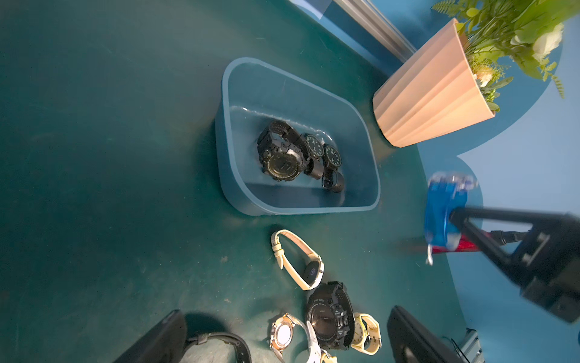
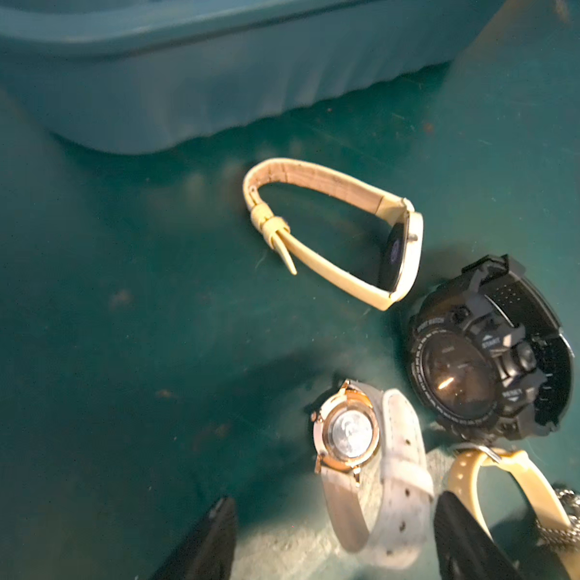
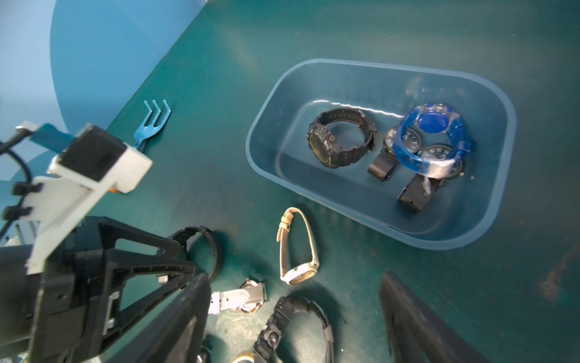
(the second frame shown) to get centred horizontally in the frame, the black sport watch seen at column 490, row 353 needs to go left.
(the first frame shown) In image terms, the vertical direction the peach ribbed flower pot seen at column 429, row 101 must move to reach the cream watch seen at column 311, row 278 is down.
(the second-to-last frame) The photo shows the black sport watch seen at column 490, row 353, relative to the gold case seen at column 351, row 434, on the right.
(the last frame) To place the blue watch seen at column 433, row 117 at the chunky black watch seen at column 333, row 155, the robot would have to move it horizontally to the left in the image.
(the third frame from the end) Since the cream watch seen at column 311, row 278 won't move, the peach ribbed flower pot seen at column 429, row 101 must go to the left in the image to meet it.
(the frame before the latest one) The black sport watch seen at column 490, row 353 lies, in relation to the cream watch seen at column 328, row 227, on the right side of it in the image.
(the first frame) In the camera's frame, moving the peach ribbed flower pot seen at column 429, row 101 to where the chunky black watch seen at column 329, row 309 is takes 23.7 cm left, 29.4 cm down and 17.0 cm back.
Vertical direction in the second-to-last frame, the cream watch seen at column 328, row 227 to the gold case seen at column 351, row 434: down.
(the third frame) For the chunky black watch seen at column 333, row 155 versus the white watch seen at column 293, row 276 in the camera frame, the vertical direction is up.
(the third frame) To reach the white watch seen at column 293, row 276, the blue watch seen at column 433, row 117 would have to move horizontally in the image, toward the left.
